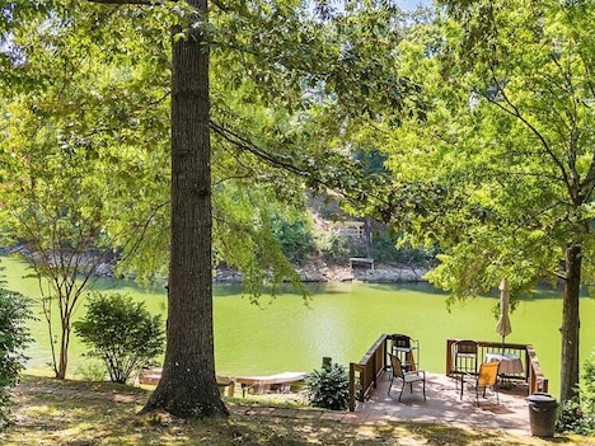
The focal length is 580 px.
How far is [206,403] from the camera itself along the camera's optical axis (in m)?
5.25

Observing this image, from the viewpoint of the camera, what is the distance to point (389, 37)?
6.92 metres

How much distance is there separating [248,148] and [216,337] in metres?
11.7

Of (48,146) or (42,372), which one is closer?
(48,146)

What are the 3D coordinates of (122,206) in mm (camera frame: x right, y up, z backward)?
(-2746, 262, -9255)

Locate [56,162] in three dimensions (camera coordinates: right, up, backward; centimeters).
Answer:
(-294, 75, -720)

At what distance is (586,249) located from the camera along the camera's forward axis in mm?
8484

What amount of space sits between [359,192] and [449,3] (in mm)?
2703

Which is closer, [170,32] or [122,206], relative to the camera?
[170,32]

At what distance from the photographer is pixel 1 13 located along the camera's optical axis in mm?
4029

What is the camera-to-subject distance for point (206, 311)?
5348 millimetres

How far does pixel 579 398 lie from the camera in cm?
814

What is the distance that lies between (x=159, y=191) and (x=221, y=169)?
1057 mm

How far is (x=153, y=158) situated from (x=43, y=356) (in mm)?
7013

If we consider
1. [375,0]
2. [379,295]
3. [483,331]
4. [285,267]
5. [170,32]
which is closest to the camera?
[170,32]

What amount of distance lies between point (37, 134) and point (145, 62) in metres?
2.02

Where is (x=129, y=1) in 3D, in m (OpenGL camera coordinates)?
(-1.41, 1.85, -4.90)

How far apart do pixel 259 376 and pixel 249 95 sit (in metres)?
6.82

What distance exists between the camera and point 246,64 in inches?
196

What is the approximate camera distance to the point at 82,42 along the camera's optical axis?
6661mm

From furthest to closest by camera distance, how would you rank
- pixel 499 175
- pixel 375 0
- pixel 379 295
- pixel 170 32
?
1. pixel 379 295
2. pixel 499 175
3. pixel 375 0
4. pixel 170 32

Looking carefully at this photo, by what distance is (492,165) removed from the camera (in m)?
8.39

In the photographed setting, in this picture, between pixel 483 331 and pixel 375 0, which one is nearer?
pixel 375 0
